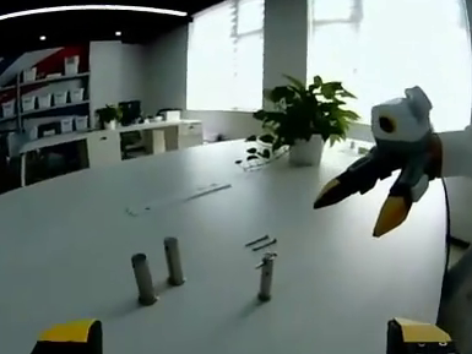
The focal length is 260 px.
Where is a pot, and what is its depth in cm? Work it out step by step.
Location: (305, 153)
Opposite edges: (289, 150), (323, 150)
Size in the image = 323 − 289 = 34 px
True size ≈ 13.4 cm
Distance = focal length × true size / size in the image = 260 × 13.4 / 34 = 102.5 cm
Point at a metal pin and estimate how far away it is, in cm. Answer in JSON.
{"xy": [147, 298], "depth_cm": 29.5}
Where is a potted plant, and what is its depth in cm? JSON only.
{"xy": [309, 116], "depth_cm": 90.5}
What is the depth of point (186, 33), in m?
3.838
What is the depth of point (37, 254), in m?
0.369
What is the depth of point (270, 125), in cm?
94.4
